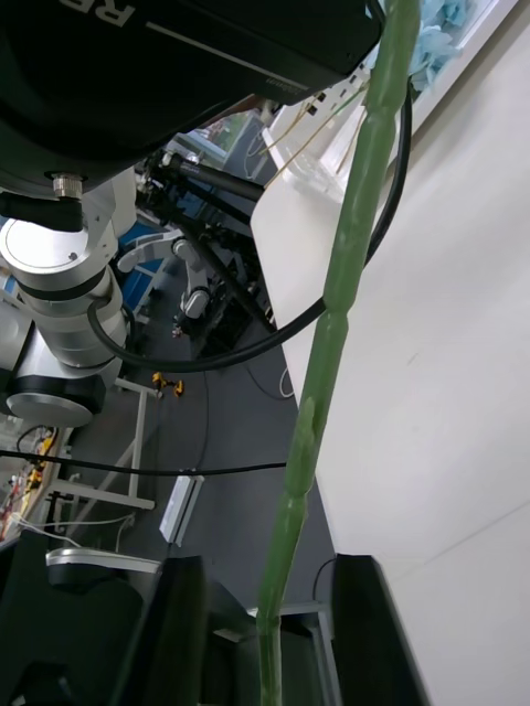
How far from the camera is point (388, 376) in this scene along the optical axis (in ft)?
1.55

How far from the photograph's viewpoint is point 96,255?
295mm

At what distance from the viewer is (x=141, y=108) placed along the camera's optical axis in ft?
0.41

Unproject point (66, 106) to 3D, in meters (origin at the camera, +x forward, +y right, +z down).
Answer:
(0.124, -0.055, -0.072)

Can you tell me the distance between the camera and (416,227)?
0.52 metres

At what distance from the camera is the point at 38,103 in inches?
4.85

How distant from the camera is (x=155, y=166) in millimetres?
1243

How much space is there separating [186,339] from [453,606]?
3251 mm

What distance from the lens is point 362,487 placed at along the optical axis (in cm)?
45.0

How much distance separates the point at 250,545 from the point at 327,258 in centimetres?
159.0

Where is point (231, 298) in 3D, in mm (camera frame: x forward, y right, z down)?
(2613, -168, -337)

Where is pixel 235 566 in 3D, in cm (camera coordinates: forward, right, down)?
(193.8, -10.6, 95.3)

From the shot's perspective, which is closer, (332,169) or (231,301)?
(332,169)

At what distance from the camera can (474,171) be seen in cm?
47.1

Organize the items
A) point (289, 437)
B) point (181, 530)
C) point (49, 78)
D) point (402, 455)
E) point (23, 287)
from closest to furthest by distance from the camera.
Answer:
point (49, 78)
point (23, 287)
point (402, 455)
point (289, 437)
point (181, 530)

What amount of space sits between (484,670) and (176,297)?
4.08m

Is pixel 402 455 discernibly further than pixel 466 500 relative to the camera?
Yes

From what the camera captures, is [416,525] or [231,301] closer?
[416,525]

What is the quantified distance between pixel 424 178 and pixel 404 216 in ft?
0.17

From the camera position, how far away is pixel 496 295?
39.3 cm

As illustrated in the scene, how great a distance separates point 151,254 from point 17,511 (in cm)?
196.4

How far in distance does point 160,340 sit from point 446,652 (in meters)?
3.98

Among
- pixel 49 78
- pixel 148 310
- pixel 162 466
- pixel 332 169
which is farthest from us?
pixel 148 310
